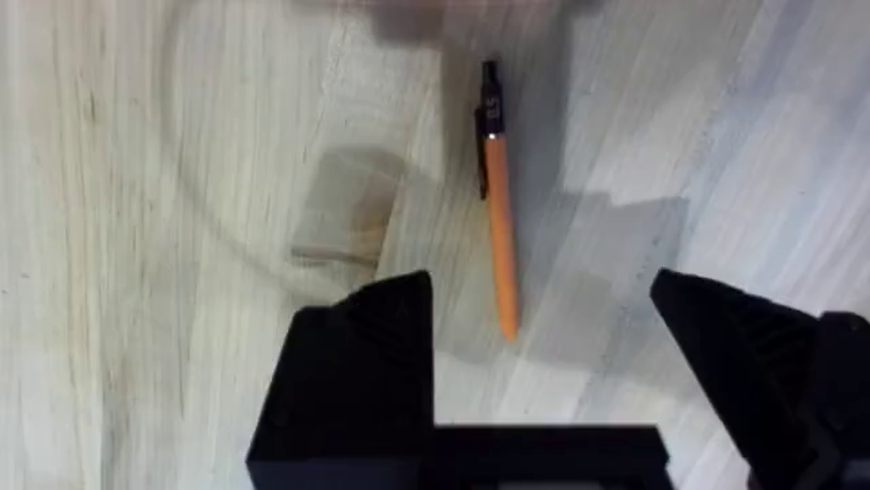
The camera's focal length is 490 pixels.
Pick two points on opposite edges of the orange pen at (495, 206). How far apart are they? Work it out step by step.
Real span ≈ 14.2 cm
Endpoints: (485, 63), (506, 337)
Span in pixels = √((506 − 485)² + (337 − 63)²) = 275 px
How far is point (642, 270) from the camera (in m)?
0.268
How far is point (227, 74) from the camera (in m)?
0.227
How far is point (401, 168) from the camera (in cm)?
24.5
